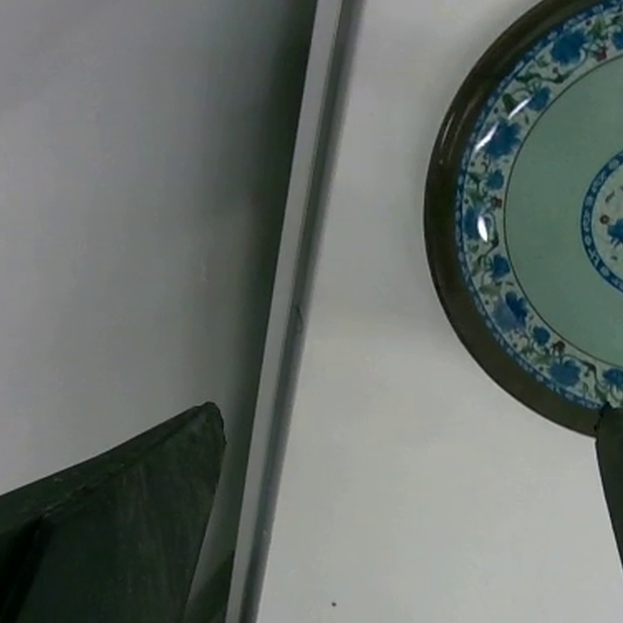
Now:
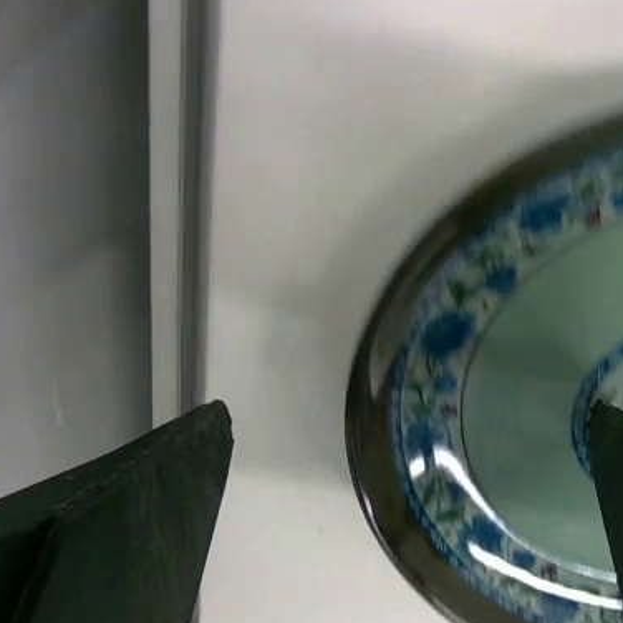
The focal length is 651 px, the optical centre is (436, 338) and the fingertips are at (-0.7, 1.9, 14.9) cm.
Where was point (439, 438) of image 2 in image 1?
[488, 222]
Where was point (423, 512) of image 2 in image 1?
[470, 281]
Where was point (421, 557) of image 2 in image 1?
[466, 314]
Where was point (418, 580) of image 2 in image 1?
[462, 333]
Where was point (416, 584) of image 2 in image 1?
[460, 335]
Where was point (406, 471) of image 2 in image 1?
[462, 244]
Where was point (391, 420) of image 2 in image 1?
[456, 200]
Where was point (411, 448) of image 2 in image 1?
[468, 226]
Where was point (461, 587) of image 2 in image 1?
[492, 346]
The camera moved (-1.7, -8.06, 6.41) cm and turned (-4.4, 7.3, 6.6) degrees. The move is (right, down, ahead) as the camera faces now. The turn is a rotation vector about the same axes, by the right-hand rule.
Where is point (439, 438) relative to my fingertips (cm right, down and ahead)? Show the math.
Match in image 1: (488, 222)
Lens distortion: small
Without the rotation = (488, 222) rotated by (4.4, -7.3, -6.6) degrees = (388, 169)
Parallax in y = 169 - 438 = -269 px
Pixels from centre = 169 - 338 = -169 px
Depth = (focal length * move down - pixels from centre * move ahead) / parallax = (651 * (-8.06) - (-169) * 6.41) / (-269) = (-5247.06 - (-1083.29)) / (-269) = -4163.77 / (-269) = 15.5 cm
Right of the camera = (x - centre x) * depth / focal length = (439 - 436) * 15.5 / 651 = 0.1 cm
Down from the camera = (y - centre y) * depth / focal length = (438 - 338) * 15.5 / 651 = 2.4 cm
Offset = (right, down, depth) - fingertips = (0.1, 2.4, 15.5) - (-0.7, 1.9, 14.9) = (0.8, 0.5, 0.6) cm
Is that point where the fingertips would close? yes
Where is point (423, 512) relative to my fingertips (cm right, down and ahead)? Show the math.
Match in image 1: (470, 281)
Lens distortion: small
Without the rotation = (470, 281) rotated by (4.4, -7.3, -6.6) degrees = (377, 231)
Parallax in y = 231 - 512 = -281 px
Pixels from centre = 231 - 338 = -107 px
Depth = (focal length * move down - pixels from centre * move ahead) / parallax = (651 * (-8.06) - (-107) * 6.41) / (-281) = (-5247.06 - (-685.87)) / (-281) = -4561.19 / (-281) = 16.2 cm
Right of the camera = (x - centre x) * depth / focal length = (423 - 436) * 16.2 / 651 = -0.3 cm
Down from the camera = (y - centre y) * depth / focal length = (512 - 338) * 16.2 / 651 = 4.3 cm
Offset = (right, down, depth) - fingertips = (-0.3, 4.3, 16.2) - (-0.7, 1.9, 14.9) = (0.4, 2.4, 1.3) cm
Is that point where the fingertips would close? no
